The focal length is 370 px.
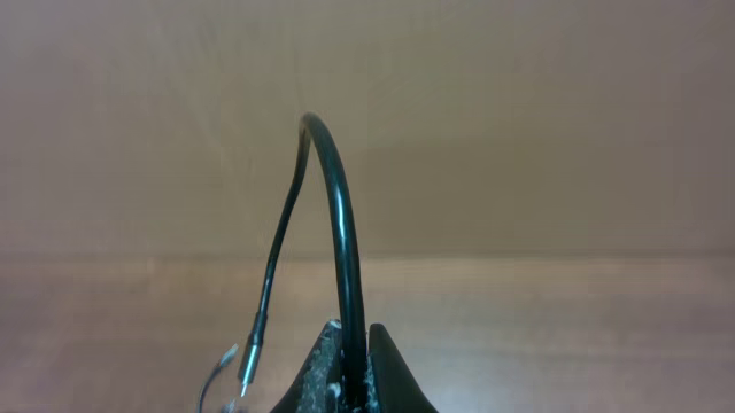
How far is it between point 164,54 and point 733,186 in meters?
0.762

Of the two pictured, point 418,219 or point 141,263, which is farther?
point 141,263

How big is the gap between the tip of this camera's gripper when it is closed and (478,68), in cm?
39.2

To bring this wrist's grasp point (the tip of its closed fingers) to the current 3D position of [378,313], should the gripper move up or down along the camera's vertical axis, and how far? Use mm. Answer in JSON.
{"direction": "down", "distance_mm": 144}

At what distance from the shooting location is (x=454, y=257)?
2.171ft

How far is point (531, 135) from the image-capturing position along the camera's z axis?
0.475 meters

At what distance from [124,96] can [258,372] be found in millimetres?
433

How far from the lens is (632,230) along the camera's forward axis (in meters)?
0.590

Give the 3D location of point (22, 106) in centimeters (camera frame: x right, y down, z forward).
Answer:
(-45.1, -13.1, 48.8)

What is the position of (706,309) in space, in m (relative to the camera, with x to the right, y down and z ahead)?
(0.507, 0.154, 0.546)

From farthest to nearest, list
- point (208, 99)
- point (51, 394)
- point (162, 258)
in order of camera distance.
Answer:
1. point (162, 258)
2. point (51, 394)
3. point (208, 99)

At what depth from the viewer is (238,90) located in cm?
45.1

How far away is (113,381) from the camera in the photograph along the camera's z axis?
0.592 metres

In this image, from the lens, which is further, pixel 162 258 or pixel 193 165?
pixel 162 258

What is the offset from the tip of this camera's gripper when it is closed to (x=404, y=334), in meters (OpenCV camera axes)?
(0.064, 0.168, 0.487)

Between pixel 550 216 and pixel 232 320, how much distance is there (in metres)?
0.550

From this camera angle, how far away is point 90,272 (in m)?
0.749

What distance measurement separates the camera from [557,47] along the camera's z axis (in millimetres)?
391

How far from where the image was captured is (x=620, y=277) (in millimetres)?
597

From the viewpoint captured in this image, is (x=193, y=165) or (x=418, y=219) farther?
(x=418, y=219)

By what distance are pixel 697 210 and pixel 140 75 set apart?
2.597 feet

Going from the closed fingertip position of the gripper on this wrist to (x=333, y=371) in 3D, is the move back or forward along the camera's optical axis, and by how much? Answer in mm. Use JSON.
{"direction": "back", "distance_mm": 28}

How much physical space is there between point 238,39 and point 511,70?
304mm

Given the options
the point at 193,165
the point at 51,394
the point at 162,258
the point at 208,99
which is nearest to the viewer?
the point at 208,99

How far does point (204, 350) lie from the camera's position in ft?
1.989

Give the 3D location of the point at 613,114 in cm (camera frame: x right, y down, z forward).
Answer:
(30.1, -10.9, 44.4)

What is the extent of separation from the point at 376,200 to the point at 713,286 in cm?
53.6
